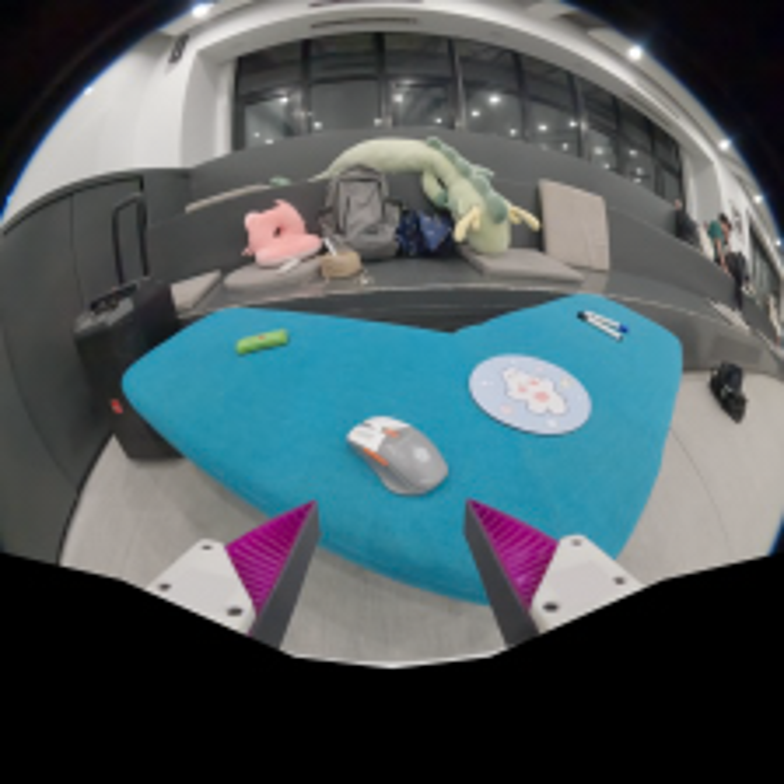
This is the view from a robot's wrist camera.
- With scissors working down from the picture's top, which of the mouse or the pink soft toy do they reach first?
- The pink soft toy.
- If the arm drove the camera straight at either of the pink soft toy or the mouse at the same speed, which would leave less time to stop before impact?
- The mouse.
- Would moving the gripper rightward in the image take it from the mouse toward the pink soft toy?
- No.
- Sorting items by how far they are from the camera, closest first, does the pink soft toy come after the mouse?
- Yes.
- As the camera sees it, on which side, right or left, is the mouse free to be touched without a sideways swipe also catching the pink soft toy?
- Right.
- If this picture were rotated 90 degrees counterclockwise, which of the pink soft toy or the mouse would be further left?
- The pink soft toy.
